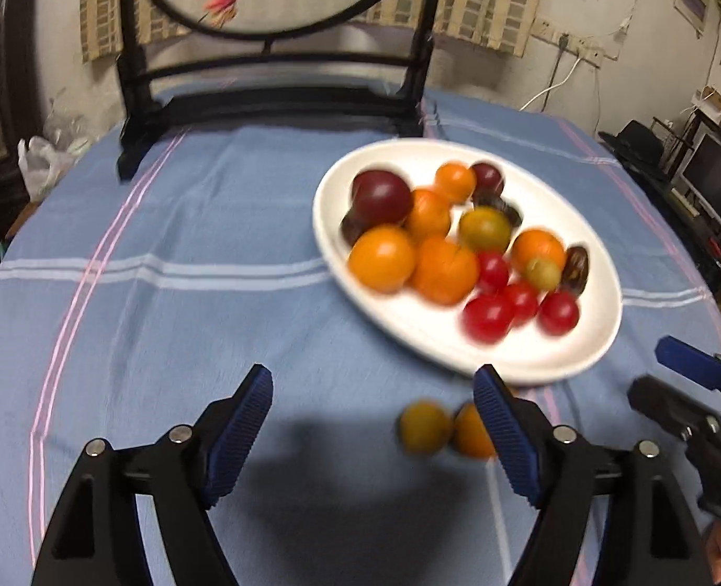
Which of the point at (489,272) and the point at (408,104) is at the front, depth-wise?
The point at (489,272).
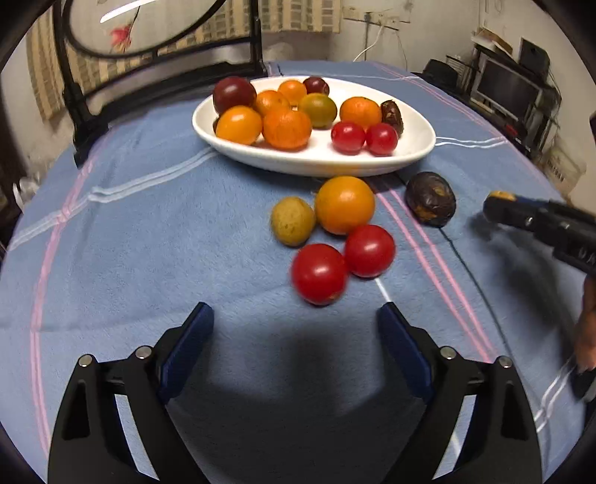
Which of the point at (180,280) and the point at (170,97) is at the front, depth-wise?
The point at (180,280).
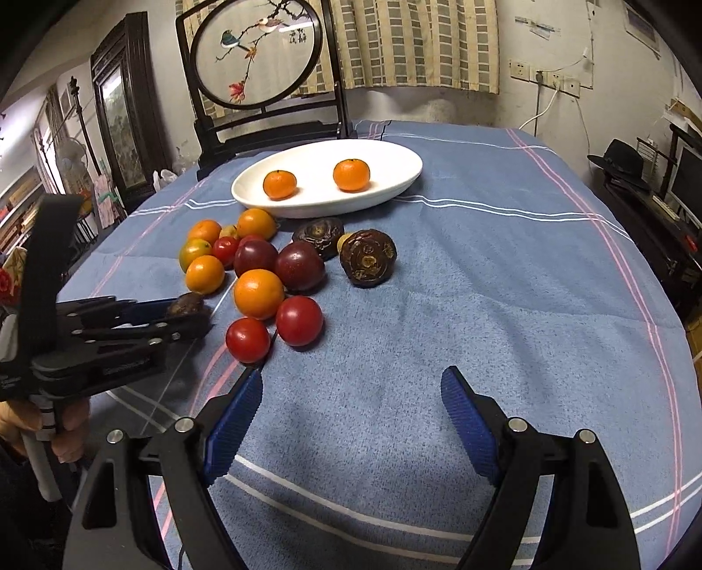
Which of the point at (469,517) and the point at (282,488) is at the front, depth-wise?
The point at (469,517).
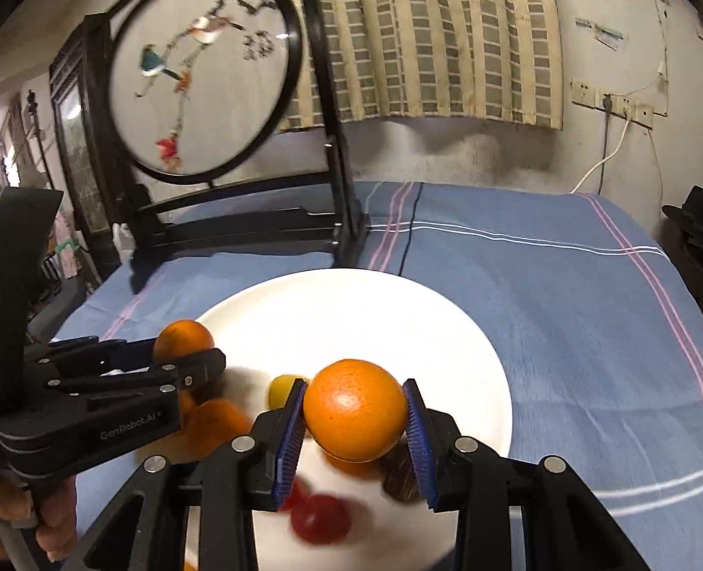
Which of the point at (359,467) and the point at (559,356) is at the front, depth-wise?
The point at (359,467).
